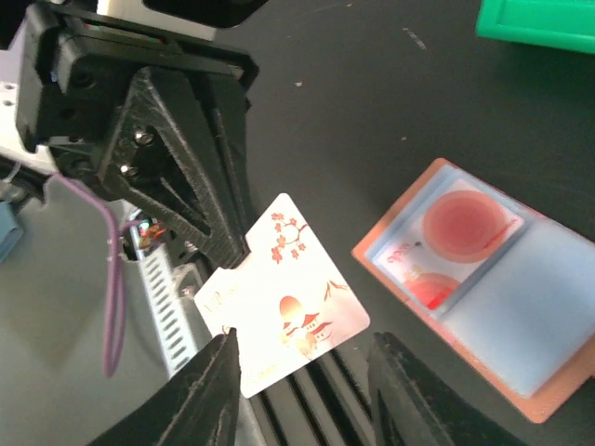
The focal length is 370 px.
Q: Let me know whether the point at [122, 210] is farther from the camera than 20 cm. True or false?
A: true
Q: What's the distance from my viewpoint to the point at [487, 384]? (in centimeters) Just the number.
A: 22.3
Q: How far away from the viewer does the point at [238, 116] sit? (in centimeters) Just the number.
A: 16.0
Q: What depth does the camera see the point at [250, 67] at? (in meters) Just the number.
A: 0.192
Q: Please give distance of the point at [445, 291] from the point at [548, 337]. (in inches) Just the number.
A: 2.4
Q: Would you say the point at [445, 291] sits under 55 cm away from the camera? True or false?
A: true
